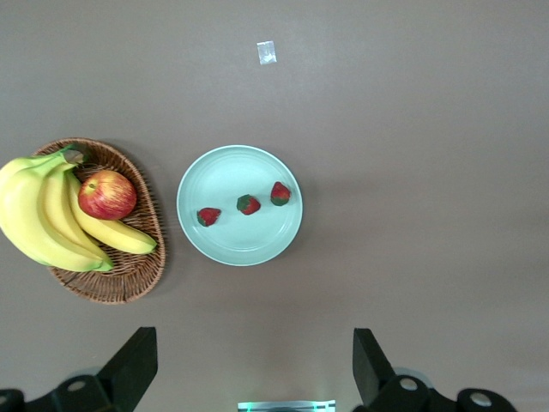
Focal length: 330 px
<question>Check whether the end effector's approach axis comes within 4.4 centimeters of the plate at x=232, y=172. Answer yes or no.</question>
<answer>no</answer>
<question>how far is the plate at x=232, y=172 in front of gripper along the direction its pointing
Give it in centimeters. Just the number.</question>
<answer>37.6</answer>
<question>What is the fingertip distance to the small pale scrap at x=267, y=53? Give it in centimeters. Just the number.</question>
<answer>43.4</answer>
